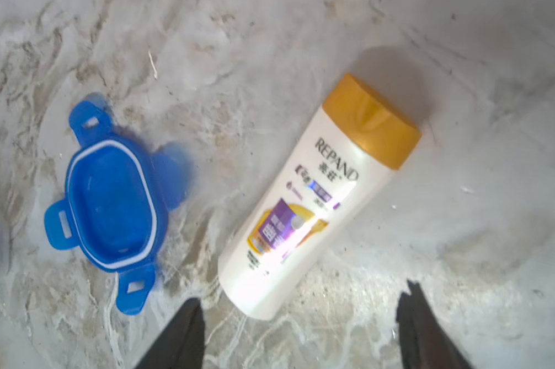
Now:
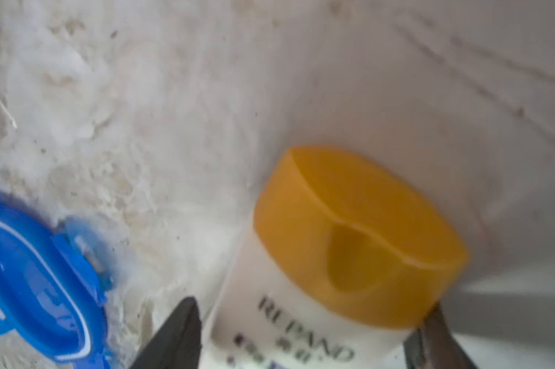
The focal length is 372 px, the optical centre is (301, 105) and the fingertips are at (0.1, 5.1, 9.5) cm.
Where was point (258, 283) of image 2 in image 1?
[318, 133]
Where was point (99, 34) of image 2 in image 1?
[242, 23]
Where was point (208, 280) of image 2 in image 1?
[262, 184]
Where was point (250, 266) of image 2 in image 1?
[315, 125]
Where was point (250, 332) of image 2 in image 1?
[305, 163]
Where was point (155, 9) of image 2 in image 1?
[281, 12]
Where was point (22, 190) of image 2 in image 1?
[138, 123]
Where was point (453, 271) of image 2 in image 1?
[416, 142]
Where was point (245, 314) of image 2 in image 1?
[305, 152]
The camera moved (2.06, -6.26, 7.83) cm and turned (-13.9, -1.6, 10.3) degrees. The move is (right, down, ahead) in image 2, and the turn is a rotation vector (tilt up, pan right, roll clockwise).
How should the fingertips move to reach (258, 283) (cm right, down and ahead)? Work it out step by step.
Same point in image 1: (318, 133)
Lens distortion: small
Without the rotation = (318, 133) rotated by (13.9, 1.6, -10.3) degrees = (325, 38)
Disparity in y = 38 - 283 = -245 px
Pixels from centre = 38 - 105 = -67 px
Depth = (focal length * move down - pixels from centre * move ahead) / disparity = (372 * (-6.26) - (-67) * 7.83) / (-245) = (-2328.72 - (-524.61)) / (-245) = -1804.11 / (-245) = 7.4 cm
Right of the camera: about -0.8 cm
Down from the camera: about 3.3 cm
Offset = (right, down, depth) - fingertips = (-0.8, 3.3, 7.4) - (0.1, 5.1, 9.5) = (-0.9, -1.8, -2.1) cm
Would closing now pinch that exact spot? no
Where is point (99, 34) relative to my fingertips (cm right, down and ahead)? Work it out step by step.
Same point in image 1: (242, 23)
Lens distortion: small
Without the rotation = (242, 23) rotated by (13.9, 1.6, -10.3) degrees = (225, -65)
Disparity in x = 225 - 99 = 126 px
Pixels from centre = 225 - 301 = -76 px
Depth = (focal length * move right - pixels from centre * move ahead) / disparity = (372 * 2.06 - (-76) * 7.83) / 126 = (766.32 - (-595.08)) / 126 = 1361.4 / 126 = 10.8 cm
Right of the camera: about -5.9 cm
Down from the camera: about -1.9 cm
Offset = (right, down, depth) - fingertips = (-5.9, -1.9, 10.8) - (0.1, 5.1, 9.5) = (-6.0, -7.0, 1.3) cm
Would closing now pinch that exact spot? no
